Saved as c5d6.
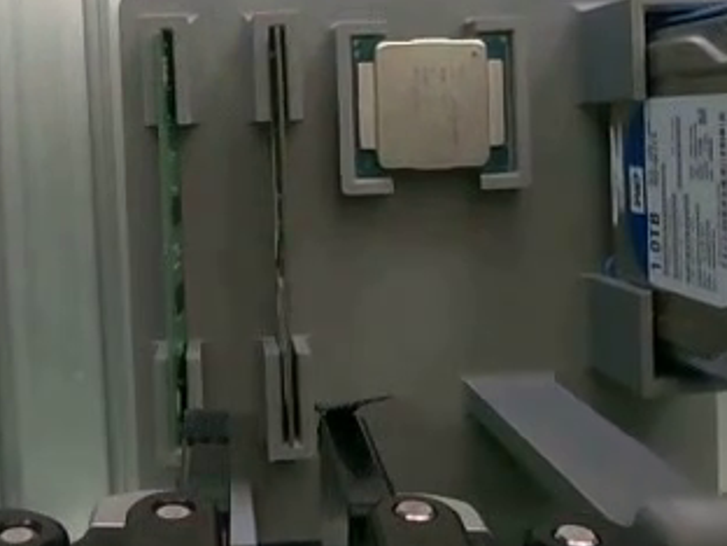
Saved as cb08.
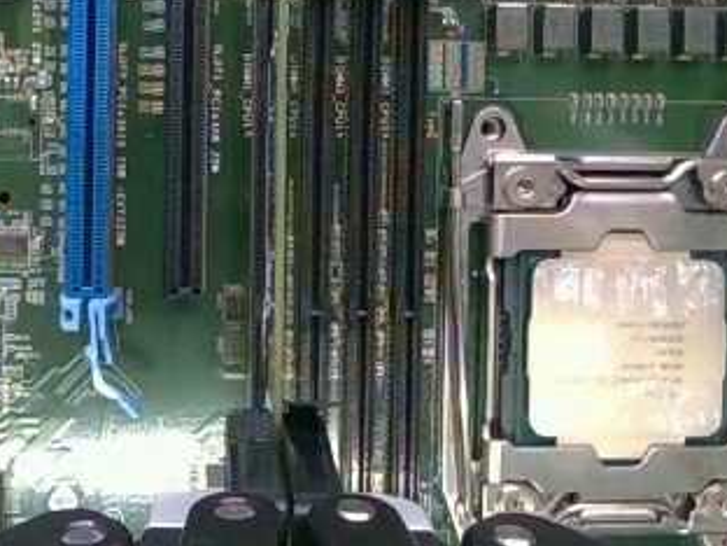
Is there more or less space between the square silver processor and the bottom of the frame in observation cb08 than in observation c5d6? Less.
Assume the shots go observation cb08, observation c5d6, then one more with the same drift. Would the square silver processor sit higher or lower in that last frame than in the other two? Higher.
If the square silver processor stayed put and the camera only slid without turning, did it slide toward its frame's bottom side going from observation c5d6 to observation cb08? No.
